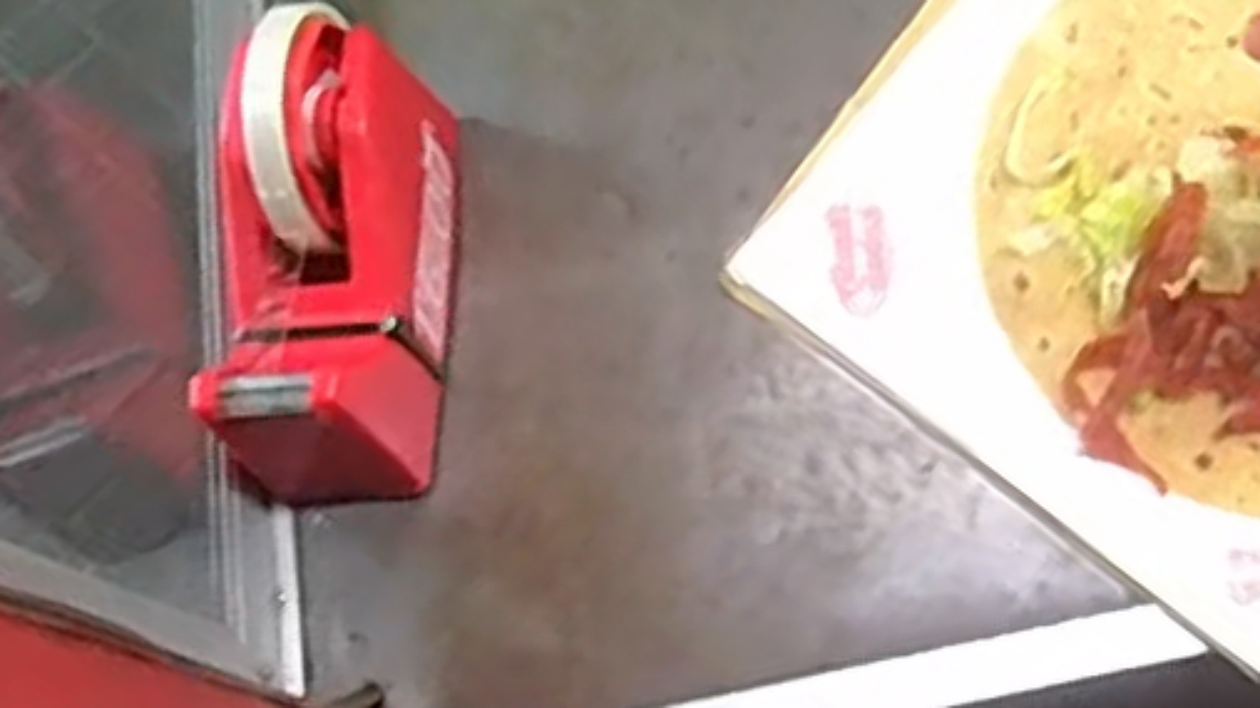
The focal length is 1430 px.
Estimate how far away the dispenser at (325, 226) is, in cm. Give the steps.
Edge pixels: (337, 9), (287, 508)
Physical span ≈ 17.5 cm
Span in the image = √((337 - 287)² + (508 - 9)²) = 501 px
Depth = focal length × physical span / span in the image = 1430 × 17.5 / 501 = 50.0 cm
